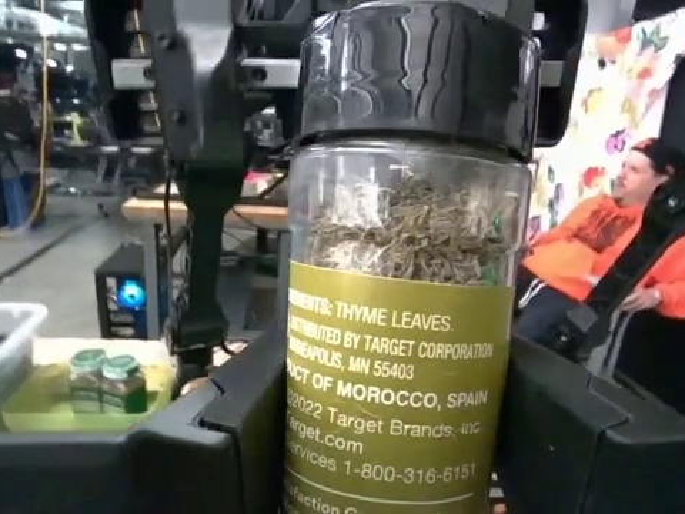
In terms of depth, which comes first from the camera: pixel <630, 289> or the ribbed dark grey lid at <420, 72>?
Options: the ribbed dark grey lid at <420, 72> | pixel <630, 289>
the ribbed dark grey lid at <420, 72>
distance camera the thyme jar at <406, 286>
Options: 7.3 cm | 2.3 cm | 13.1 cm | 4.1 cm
7.3 cm
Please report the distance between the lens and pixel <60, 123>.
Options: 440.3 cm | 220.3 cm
440.3 cm
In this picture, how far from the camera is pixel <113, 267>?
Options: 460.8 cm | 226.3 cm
226.3 cm
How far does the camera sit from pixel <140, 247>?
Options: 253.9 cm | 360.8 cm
253.9 cm
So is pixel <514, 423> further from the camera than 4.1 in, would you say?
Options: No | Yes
No
